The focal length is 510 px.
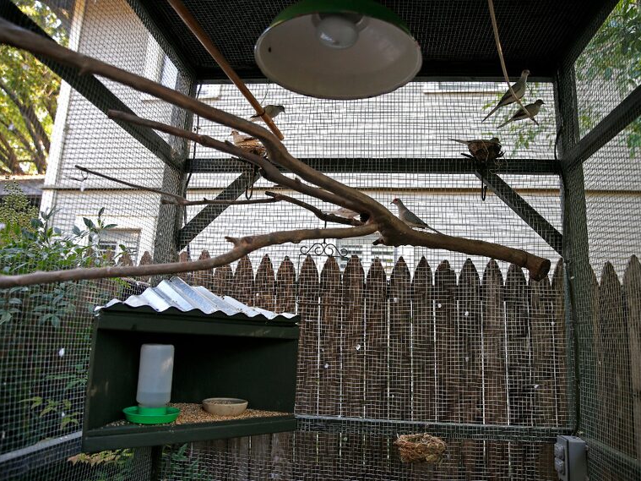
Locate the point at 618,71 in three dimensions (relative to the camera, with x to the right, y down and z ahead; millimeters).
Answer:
(1218, -690, 2069)

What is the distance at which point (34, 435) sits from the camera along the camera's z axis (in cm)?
178

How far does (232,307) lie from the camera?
7.19 ft

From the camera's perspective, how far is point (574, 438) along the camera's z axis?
2.31m

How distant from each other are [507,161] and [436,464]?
1.59m

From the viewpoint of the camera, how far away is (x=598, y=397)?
2.18 meters

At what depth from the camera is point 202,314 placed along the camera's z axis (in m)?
1.91

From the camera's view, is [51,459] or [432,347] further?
[432,347]

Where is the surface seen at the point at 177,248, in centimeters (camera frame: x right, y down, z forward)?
(-79, 5, 285)

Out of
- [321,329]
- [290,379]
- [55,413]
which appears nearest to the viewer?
[55,413]

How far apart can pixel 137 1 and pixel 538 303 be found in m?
2.42

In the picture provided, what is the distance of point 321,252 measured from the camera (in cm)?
306

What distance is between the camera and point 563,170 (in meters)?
2.63

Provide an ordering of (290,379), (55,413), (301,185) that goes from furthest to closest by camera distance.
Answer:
(290,379) > (55,413) > (301,185)

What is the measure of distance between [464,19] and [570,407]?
194cm

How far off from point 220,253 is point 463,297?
1.33m

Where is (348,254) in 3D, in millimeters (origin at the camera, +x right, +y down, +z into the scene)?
(168, 86, 3073)

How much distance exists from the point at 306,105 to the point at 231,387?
1610mm

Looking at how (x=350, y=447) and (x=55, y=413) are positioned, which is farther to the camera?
(x=350, y=447)

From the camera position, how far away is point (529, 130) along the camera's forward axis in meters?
2.90

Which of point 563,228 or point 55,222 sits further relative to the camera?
point 563,228

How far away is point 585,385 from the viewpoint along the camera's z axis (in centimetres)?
232

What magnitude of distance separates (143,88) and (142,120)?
98mm
